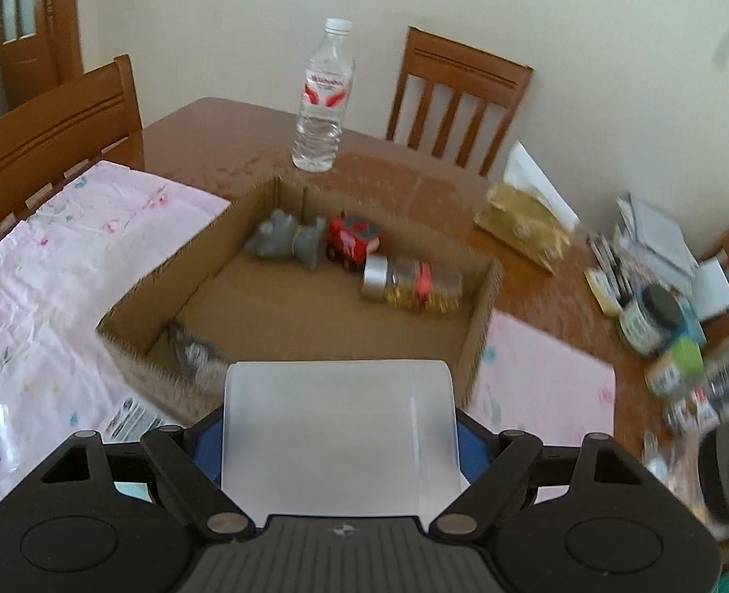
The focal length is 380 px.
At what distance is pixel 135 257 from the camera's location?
0.359 meters

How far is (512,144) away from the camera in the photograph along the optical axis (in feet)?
3.695

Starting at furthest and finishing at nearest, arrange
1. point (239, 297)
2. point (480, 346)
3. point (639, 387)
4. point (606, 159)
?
point (606, 159) > point (639, 387) > point (239, 297) > point (480, 346)

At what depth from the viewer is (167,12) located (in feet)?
3.624

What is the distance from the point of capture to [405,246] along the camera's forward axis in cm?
38.1

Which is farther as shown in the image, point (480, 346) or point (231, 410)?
point (480, 346)

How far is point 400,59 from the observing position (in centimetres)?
106.2

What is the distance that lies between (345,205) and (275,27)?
113.8 centimetres

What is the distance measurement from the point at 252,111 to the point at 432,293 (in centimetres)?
51.5

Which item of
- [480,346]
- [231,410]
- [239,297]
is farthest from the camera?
[239,297]

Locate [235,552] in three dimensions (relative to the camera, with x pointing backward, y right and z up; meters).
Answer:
(-0.045, -0.018, -0.037)

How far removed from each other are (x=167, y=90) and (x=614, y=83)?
5.616 ft

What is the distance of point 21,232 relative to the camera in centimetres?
34.7

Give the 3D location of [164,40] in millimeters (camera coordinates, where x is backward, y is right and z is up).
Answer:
(-1201, -811, 1094)

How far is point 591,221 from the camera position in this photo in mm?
1188

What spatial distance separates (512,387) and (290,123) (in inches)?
21.32

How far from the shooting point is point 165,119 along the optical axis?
58.2cm

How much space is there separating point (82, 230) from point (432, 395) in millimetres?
452

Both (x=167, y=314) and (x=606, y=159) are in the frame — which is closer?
(x=167, y=314)

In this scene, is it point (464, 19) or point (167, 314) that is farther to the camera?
point (464, 19)

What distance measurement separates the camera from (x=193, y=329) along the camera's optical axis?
307 mm

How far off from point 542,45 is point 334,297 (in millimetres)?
1063

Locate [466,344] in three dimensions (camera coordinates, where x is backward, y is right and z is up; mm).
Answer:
(-332, 90, -42)
